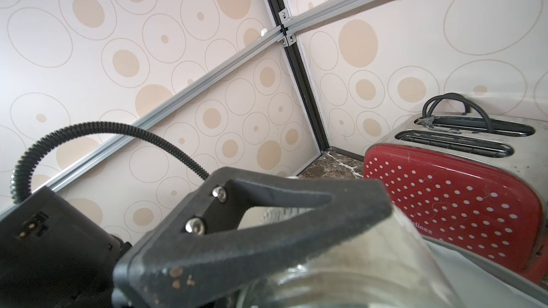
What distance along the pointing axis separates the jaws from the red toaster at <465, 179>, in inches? 8.1 in.
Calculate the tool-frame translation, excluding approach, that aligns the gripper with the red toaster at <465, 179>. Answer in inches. Right: 12.4 in; down: 2.3 in.
